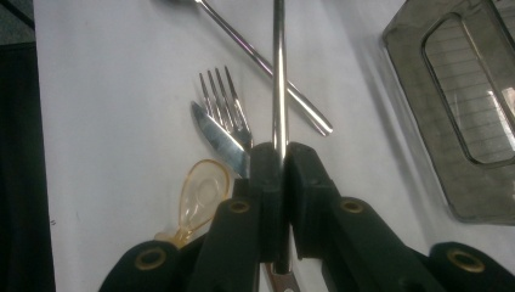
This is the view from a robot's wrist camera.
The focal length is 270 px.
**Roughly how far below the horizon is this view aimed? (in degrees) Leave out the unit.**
75

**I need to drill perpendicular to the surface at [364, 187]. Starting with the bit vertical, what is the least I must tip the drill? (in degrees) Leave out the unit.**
0

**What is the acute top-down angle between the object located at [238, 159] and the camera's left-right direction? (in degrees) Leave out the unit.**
45

